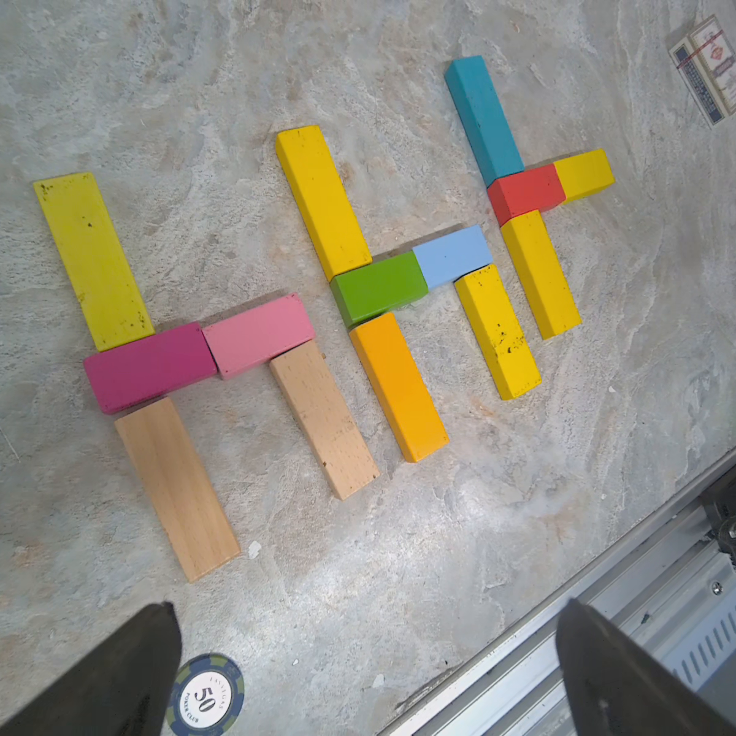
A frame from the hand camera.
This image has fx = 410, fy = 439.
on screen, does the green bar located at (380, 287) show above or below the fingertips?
Above.
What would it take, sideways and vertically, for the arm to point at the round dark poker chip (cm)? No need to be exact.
9 cm to the left, then 15 cm down.
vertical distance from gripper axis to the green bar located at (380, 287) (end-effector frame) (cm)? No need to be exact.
2 cm up.
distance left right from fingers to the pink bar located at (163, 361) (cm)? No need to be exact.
11 cm to the left.
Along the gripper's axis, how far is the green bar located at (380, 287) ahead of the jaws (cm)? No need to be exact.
Around 21 cm.
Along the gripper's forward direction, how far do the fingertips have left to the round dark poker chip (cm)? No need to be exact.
Around 6 cm.
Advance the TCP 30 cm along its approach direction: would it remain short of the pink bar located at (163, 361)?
No.
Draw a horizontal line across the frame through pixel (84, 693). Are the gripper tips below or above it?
Above.
